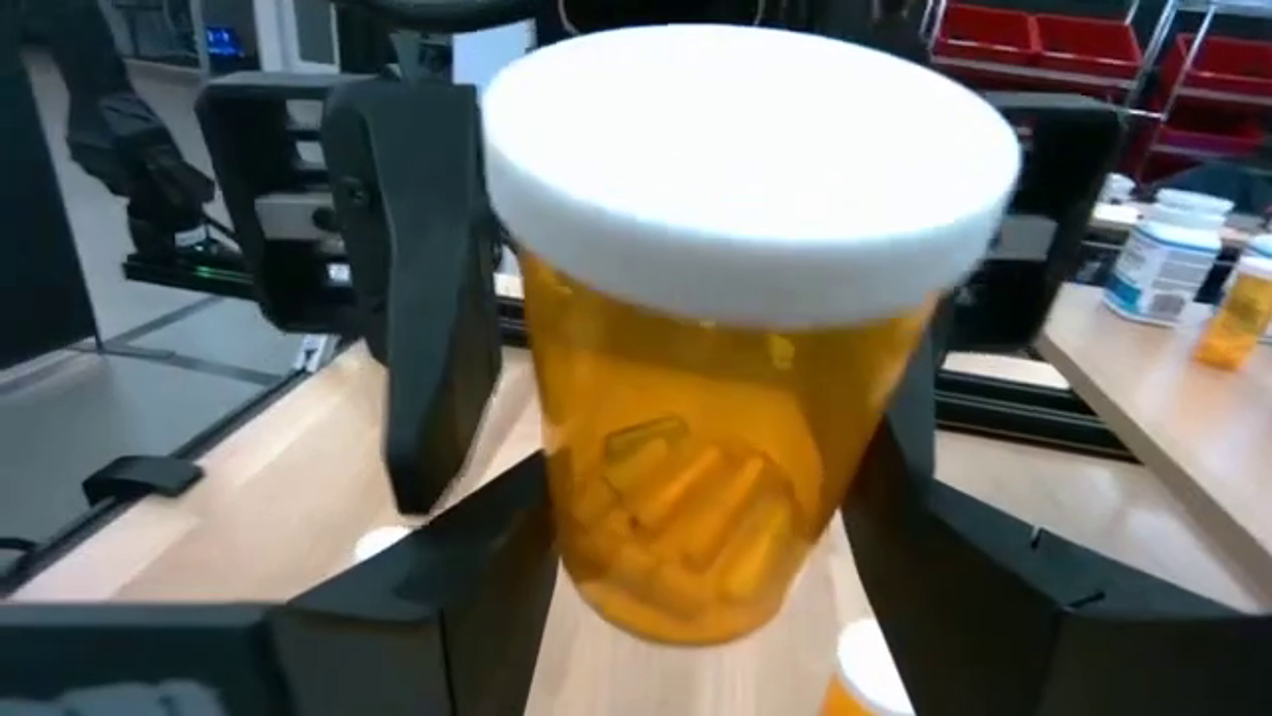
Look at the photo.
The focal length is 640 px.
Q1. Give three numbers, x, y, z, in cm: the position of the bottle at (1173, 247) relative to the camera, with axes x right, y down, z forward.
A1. (34.2, -7.3, 40.6)

